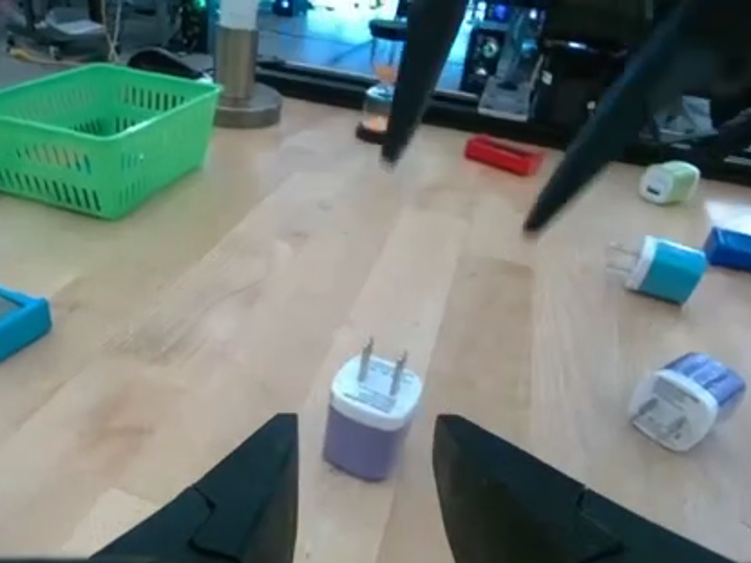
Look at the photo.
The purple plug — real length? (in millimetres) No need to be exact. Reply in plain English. The longest side of the purple plug is approximately 44 mm.
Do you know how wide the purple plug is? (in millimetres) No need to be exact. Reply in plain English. The real-world width of the purple plug is close to 28 mm.
